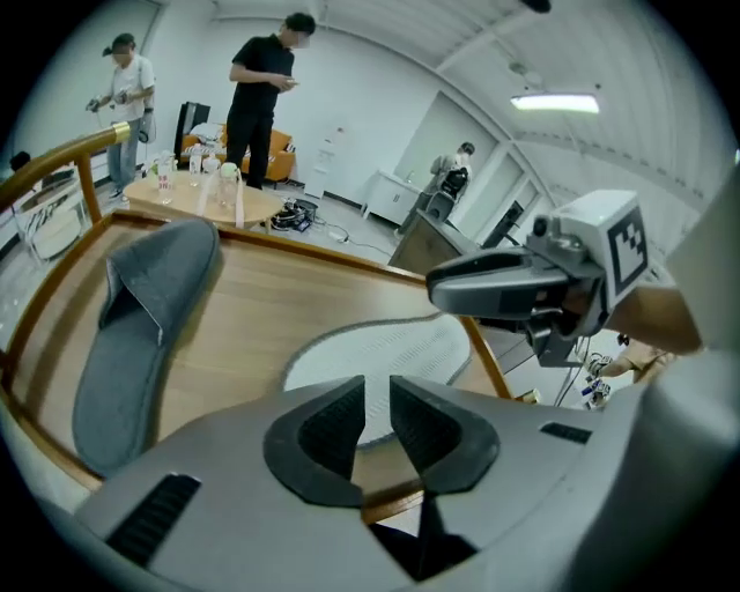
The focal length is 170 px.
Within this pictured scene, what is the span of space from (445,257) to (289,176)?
3102mm

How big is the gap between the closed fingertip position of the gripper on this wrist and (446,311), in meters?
0.068

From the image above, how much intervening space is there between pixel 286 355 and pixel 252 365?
1.23 inches

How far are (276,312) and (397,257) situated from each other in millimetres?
592

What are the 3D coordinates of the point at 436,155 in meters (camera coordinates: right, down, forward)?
(1.060, -2.359, 2.439)

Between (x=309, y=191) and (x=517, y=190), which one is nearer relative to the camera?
(x=309, y=191)

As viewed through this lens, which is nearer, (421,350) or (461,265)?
(461,265)

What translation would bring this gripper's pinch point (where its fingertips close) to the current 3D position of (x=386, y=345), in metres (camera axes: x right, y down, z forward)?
(0.005, -0.001, 0.063)

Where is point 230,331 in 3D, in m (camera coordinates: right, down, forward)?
(-0.133, 0.035, 0.134)

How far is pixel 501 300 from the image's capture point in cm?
10.9

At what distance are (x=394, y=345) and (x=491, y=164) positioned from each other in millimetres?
4039

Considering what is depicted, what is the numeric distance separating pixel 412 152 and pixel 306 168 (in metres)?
1.732

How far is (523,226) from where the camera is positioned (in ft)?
11.050

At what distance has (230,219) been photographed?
0.560 m

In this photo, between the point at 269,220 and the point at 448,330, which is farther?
the point at 269,220

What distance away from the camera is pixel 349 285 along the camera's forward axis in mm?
245

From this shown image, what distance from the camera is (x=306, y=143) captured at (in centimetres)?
209.9

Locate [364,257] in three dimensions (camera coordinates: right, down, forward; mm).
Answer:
(-96, -372, 1764)

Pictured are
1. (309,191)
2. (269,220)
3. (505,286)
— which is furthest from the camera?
(309,191)

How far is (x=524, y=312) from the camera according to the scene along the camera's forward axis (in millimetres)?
103

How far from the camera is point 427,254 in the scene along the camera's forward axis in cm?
52.6

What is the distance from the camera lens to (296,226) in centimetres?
153.2

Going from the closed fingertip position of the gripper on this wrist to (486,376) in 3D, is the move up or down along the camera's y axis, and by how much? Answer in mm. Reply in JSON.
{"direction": "down", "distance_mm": 81}

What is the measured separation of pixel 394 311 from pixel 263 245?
209 millimetres

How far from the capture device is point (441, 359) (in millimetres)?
202

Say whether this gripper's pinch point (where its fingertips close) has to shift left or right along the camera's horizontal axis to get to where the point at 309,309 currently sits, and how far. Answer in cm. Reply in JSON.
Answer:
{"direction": "left", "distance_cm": 8.1}

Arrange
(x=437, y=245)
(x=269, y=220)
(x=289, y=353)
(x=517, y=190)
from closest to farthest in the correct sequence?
(x=289, y=353), (x=437, y=245), (x=269, y=220), (x=517, y=190)
